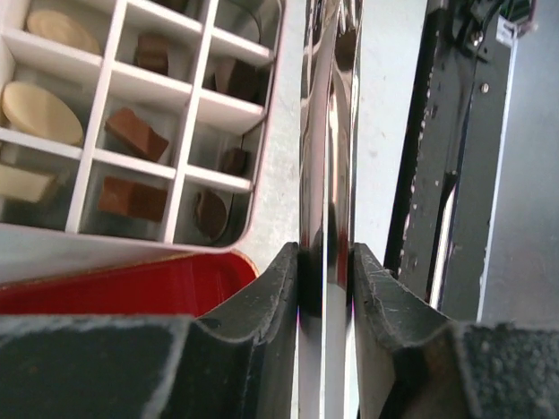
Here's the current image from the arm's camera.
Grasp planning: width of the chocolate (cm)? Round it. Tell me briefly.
Roughly 2 cm.
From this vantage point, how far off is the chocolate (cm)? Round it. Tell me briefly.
Close to 23 cm.
